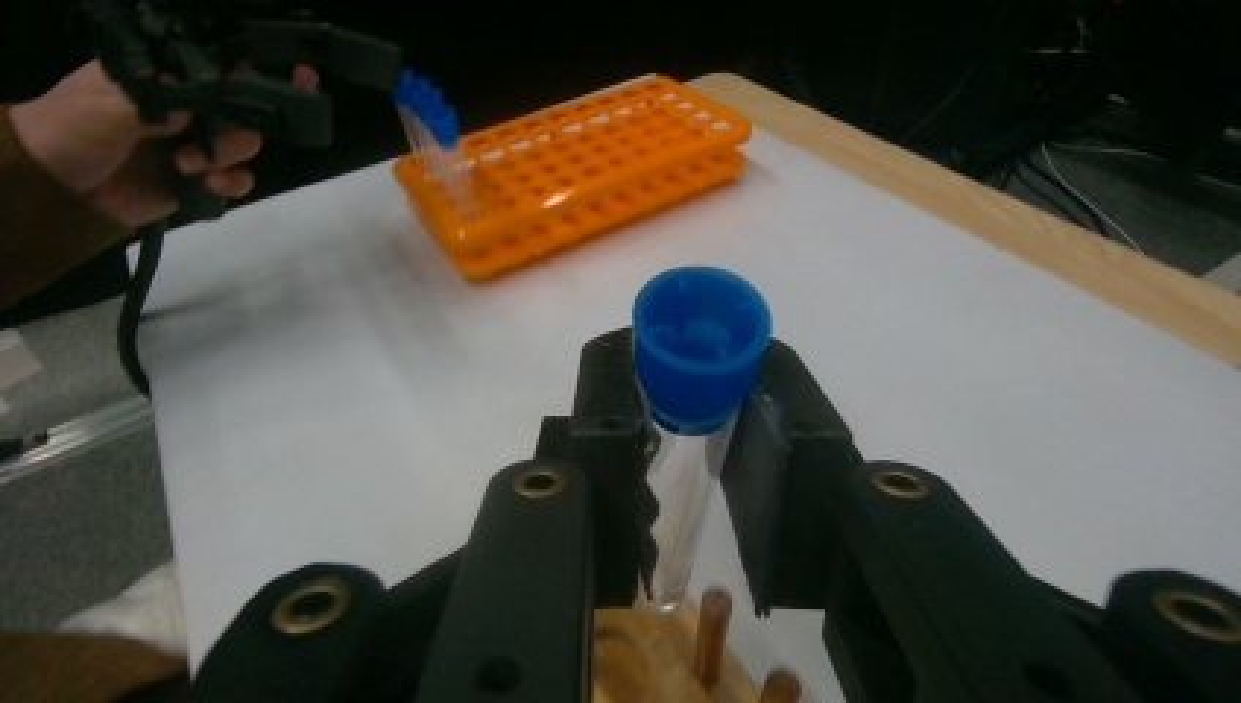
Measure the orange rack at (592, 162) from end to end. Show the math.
Real size ≈ 24.6 cm
Edges: (424, 224), (743, 117)
Size in pixels = √((743 − 424)² + (224 − 117)²) = 336 px
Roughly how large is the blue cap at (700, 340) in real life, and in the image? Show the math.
Real size ≈ 2.1 cm
Edges: (700, 268), (700, 432)
Size in pixels = 432 − 268 = 164 px
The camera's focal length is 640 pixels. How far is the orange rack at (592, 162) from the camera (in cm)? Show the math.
Distance = focal length × real size / size in pixels = 640 × 24.6 / 336 = 46.9 cm
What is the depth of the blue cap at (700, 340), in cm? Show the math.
Distance = focal length × real size / size in pixels = 640 × 2.1 / 164 = 8.2 cm
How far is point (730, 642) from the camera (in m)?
0.25
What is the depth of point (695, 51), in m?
1.50
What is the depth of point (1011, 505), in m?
0.29
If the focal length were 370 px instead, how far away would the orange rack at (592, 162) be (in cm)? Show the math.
Distance = focal length × real size / size in pixels = 370 × 24.6 / 336 = 27.1 cm
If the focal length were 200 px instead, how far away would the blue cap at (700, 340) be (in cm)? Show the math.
Distance = focal length × real size / size in pixels = 200 × 2.1 / 164 = 2.6 cm
